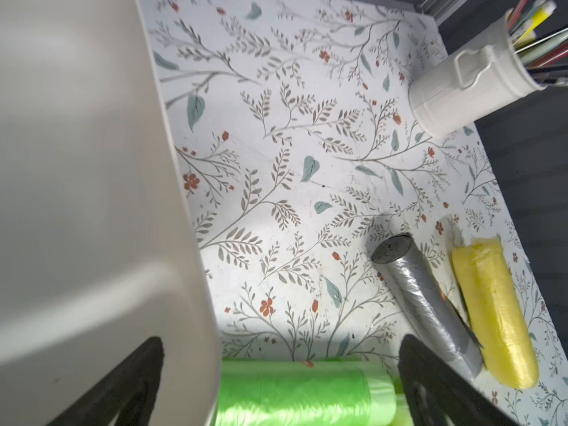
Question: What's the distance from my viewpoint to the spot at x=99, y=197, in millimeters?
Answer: 154 millimeters

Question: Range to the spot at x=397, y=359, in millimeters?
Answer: 248 millimeters

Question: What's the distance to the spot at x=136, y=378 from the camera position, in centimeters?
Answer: 7.6 centimeters

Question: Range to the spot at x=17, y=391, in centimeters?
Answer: 12.2 centimeters

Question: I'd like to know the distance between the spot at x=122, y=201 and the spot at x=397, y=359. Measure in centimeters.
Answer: 28.4 centimeters

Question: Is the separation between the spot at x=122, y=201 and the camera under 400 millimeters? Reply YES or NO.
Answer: YES

